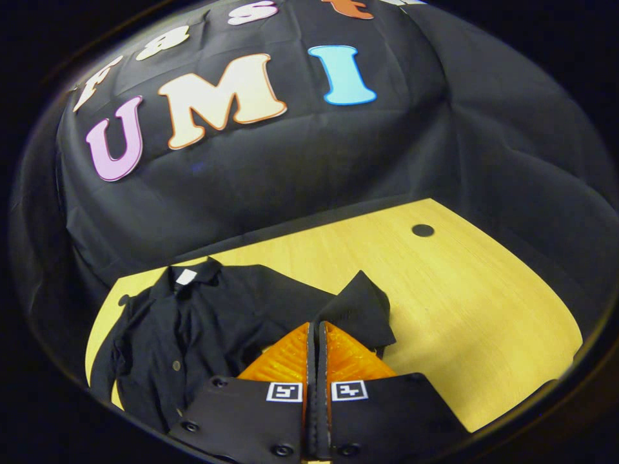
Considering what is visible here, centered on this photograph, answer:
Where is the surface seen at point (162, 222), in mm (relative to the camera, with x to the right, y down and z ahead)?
(-489, -50, 589)

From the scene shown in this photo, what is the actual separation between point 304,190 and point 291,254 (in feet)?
0.934

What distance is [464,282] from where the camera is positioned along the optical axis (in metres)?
0.271

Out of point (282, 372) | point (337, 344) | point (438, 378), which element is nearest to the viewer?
point (282, 372)

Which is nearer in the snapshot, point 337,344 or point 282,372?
point 282,372

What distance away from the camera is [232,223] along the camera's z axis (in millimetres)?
648

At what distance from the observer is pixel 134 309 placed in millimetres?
315

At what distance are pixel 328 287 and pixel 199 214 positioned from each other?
0.500m

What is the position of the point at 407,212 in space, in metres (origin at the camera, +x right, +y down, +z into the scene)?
(0.255, -0.061, 0.511)

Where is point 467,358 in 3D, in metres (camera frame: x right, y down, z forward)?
(0.196, 0.168, 0.157)

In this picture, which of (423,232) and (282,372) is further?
(423,232)

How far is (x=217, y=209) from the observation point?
616mm

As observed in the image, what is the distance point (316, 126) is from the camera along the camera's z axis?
54.8cm

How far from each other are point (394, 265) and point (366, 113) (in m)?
0.513

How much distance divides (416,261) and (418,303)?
104 millimetres

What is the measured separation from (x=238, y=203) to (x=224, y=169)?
0.414 feet

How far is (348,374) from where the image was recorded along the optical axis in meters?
0.075

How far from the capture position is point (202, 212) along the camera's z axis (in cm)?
61.0

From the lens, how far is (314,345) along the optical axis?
107mm

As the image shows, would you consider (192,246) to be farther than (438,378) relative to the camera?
Yes

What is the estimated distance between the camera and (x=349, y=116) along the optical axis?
539 millimetres

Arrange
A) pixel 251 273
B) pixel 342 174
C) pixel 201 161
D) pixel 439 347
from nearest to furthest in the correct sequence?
pixel 439 347 < pixel 251 273 < pixel 201 161 < pixel 342 174

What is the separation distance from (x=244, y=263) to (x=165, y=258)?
1.436 feet
